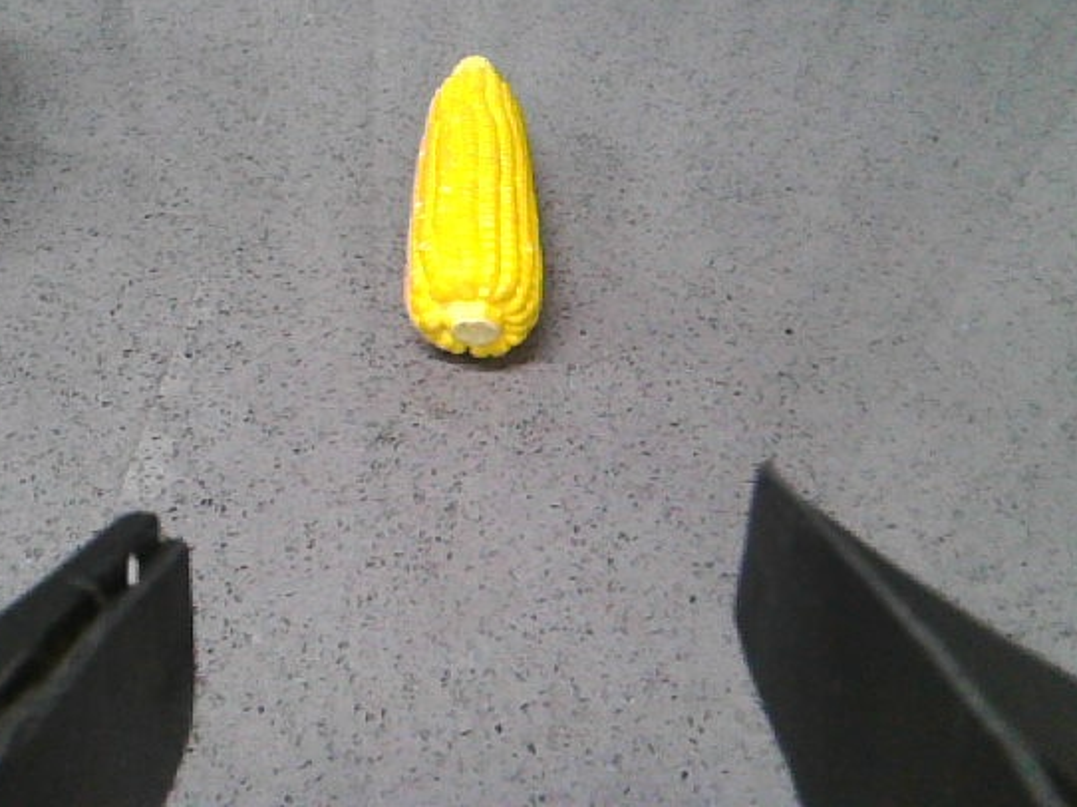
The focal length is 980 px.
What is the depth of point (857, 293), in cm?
41.0
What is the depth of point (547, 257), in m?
0.416
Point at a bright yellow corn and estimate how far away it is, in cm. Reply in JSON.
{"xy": [475, 265], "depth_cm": 34.6}
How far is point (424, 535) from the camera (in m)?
0.317
